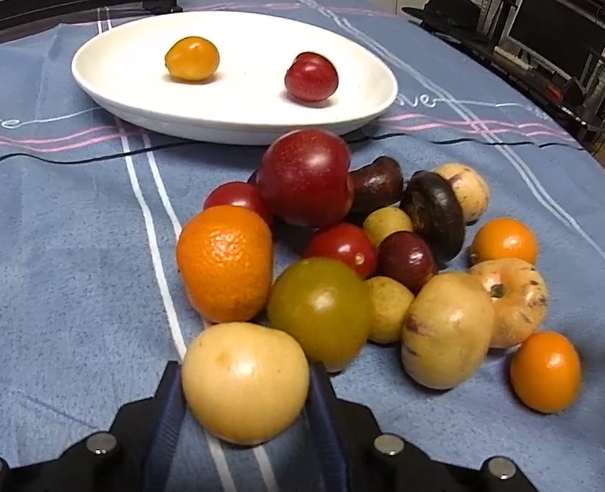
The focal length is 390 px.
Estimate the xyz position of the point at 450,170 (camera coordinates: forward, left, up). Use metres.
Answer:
(0.227, -0.093, 0.047)

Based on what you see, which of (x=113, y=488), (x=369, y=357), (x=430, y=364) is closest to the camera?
(x=113, y=488)

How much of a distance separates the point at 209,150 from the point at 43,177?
10.1 centimetres

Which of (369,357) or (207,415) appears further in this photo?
(369,357)

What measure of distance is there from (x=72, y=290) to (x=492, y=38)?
1.771 metres

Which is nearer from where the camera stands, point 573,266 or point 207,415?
point 207,415

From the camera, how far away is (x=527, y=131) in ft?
1.217

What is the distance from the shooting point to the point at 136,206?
0.180 meters

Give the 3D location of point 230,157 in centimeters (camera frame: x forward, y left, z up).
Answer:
(22.7, 4.2, 5.4)

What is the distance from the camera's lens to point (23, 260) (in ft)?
0.470

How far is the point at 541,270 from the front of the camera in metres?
0.217

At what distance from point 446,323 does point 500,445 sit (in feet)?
0.216

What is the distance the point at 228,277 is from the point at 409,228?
0.325 feet

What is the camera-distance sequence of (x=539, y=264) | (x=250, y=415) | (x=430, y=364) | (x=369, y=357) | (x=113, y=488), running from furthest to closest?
(x=539, y=264) > (x=369, y=357) > (x=430, y=364) > (x=250, y=415) > (x=113, y=488)

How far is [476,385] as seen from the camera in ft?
0.496

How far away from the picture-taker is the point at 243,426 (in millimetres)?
98

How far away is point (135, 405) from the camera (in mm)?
87

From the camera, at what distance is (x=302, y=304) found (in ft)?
0.411

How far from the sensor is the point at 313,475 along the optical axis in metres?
0.114

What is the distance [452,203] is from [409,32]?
0.475m

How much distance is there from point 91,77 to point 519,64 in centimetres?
123.8

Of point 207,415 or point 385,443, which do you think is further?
point 207,415

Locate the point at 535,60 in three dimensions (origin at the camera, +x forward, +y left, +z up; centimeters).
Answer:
(123.5, -97.3, 74.9)
